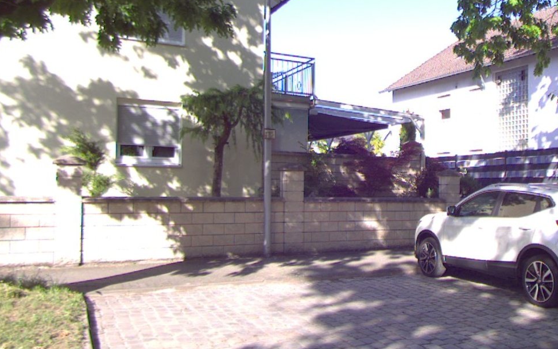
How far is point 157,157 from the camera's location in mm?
13611

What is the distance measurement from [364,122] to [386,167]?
9.30ft

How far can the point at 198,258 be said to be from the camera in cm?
1033

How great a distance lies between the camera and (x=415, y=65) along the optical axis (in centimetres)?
3198

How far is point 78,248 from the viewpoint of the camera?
1018cm

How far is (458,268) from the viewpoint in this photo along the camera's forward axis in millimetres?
9900

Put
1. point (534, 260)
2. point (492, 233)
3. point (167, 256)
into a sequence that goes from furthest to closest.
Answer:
point (167, 256) → point (492, 233) → point (534, 260)

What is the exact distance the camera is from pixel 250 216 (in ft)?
37.0

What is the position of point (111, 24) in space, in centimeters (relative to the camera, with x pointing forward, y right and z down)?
(754, -207, -181)

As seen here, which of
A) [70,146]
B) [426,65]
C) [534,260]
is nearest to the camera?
[534,260]

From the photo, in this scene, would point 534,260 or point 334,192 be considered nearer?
point 534,260

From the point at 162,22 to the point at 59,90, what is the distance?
6045mm

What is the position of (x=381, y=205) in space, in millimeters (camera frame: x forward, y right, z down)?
(12367, 2280, 670)

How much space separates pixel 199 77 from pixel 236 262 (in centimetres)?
531

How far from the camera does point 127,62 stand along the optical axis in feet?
43.4

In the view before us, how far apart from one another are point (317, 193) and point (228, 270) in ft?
10.2

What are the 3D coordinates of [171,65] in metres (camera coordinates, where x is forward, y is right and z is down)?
(13.55, -2.40, -2.41)

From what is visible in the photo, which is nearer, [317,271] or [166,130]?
[317,271]

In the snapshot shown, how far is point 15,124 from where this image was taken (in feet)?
40.7

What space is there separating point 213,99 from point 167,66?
2024mm

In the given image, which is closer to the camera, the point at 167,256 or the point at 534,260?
the point at 534,260

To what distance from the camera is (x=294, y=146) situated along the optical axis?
14.9 meters

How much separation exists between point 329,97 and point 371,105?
4.34 feet
